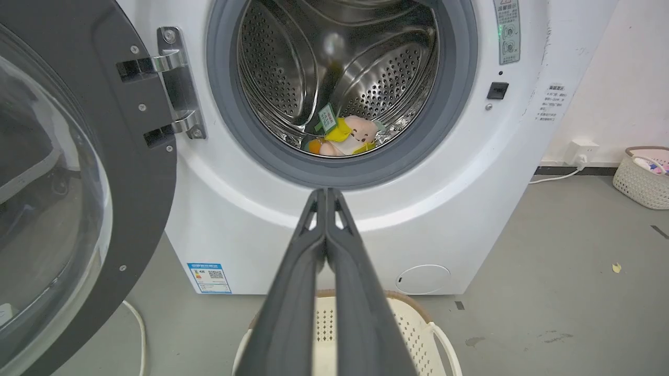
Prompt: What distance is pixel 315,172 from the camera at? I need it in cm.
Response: 42.6cm.

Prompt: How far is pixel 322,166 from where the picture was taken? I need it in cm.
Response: 45.9cm.

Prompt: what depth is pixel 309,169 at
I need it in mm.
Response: 429mm.

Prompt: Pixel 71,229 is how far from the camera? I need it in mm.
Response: 258mm.

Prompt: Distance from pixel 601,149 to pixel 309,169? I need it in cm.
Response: 126.5cm.

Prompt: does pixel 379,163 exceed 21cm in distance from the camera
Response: Yes.

